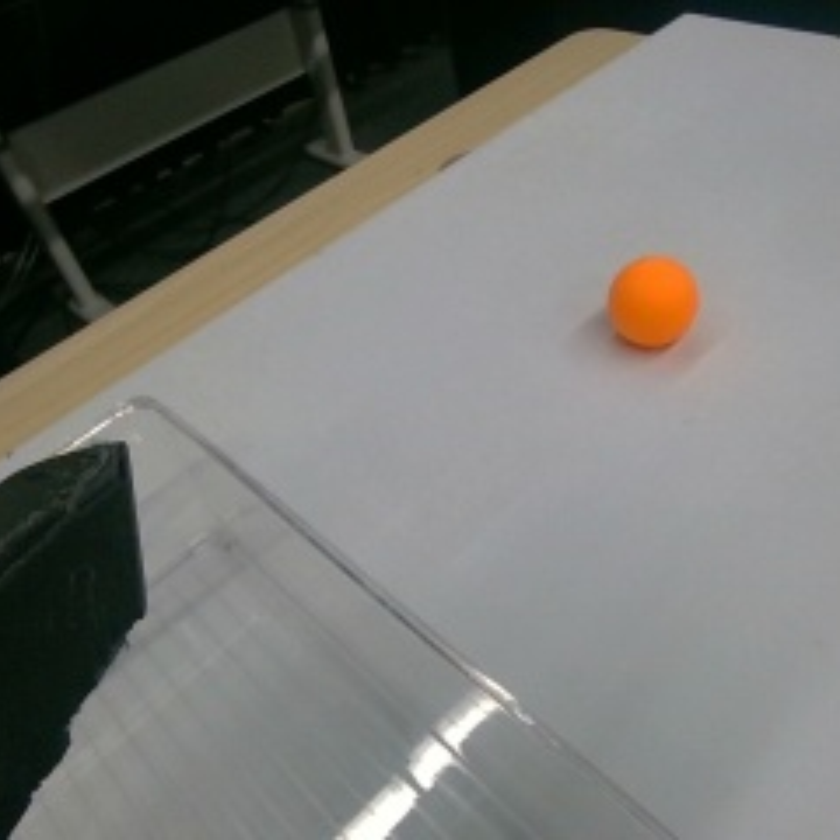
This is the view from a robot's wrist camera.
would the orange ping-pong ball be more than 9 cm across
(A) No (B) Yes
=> (A) No
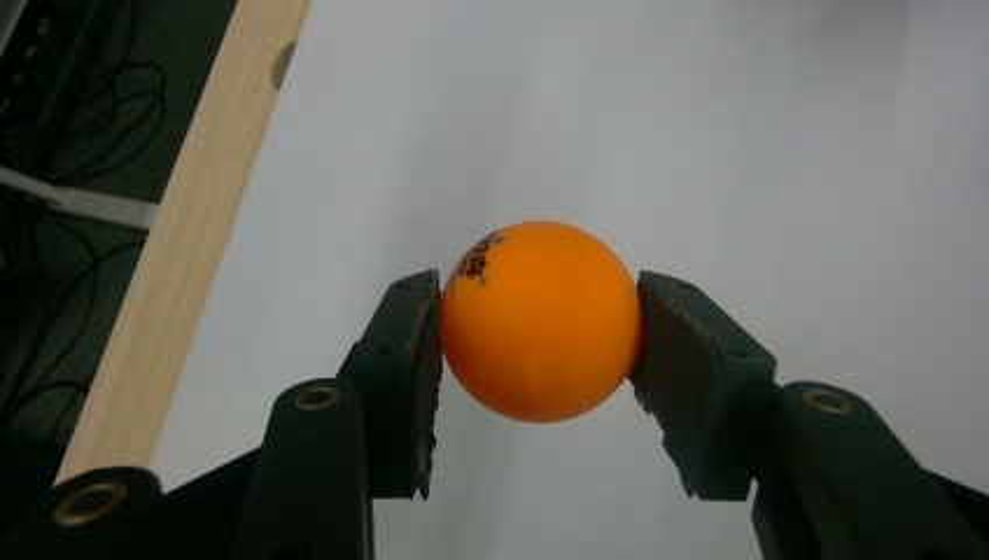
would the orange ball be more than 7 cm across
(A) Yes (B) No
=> (B) No
